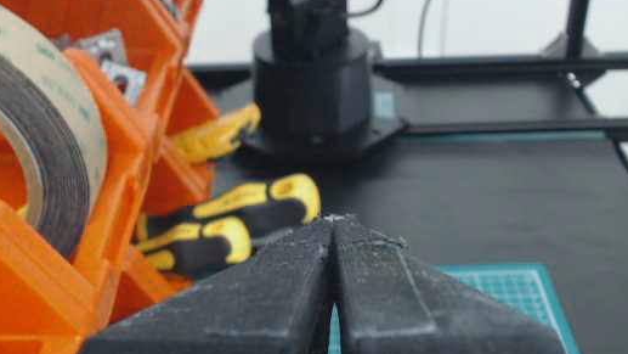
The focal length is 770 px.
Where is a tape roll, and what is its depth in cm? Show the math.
Location: (34, 121)
Opposite edges: (3, 134), (89, 93)
Apparent span = sqrt((89 - 3)**2 + (134 - 93)**2) = 95 px
True span ~ 3.0 cm
Distance = focal length * true span / apparent span = 770 * 3.0 / 95 = 24.3 cm
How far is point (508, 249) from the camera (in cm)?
62.7
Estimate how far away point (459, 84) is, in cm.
87.6
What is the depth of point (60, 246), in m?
0.255
